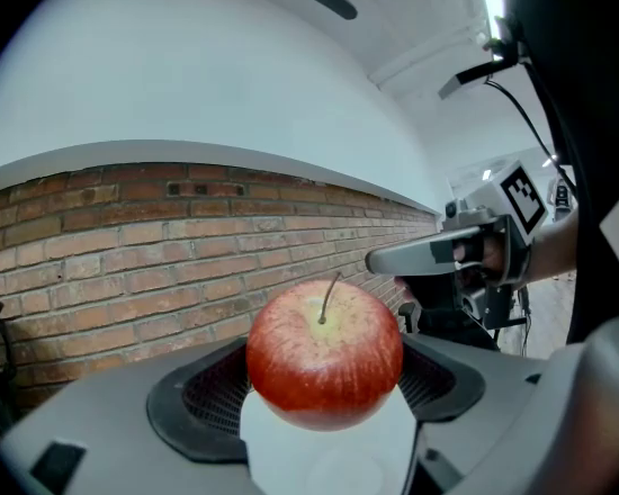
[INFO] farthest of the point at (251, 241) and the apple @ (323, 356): the point at (251, 241)
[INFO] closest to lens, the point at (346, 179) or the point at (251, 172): the point at (251, 172)
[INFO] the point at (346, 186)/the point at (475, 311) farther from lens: the point at (346, 186)
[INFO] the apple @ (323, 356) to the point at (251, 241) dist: 500 mm
